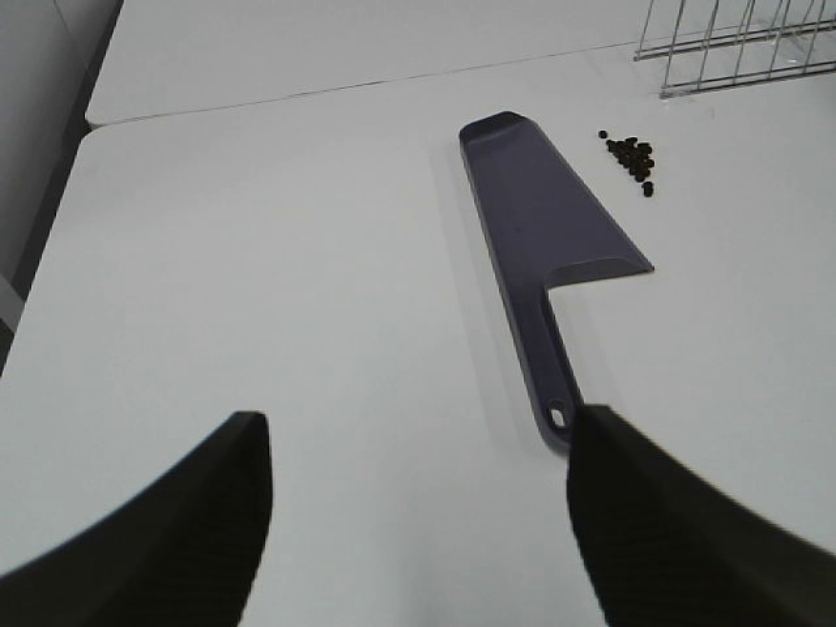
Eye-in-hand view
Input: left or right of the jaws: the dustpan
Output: Right.
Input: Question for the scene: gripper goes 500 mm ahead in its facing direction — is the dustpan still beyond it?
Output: No.
